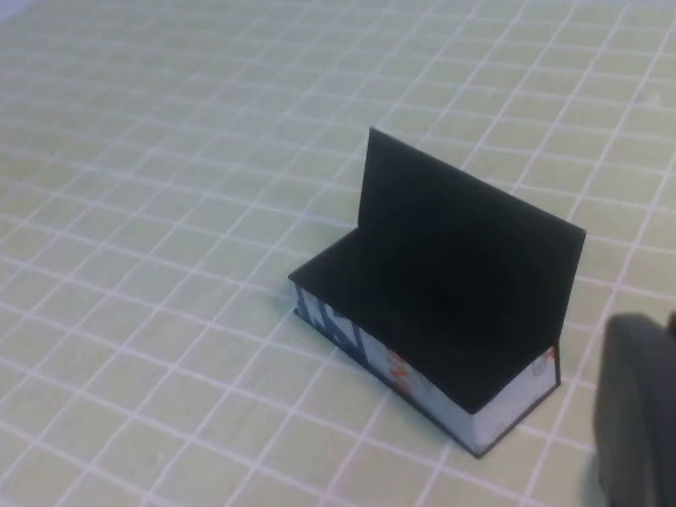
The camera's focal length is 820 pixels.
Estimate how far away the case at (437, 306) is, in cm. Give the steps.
Physical size ≈ 12.9 cm
Opposite edges: (392, 387), (501, 191)
Size in the image = √((501 - 392)² + (387 - 191)²) = 224 px
Depth = focal length · physical size / size in the image = 820 · 12.9 / 224 = 47.2 cm
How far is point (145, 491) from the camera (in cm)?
46.0
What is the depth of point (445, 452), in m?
0.44
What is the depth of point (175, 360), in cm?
53.7
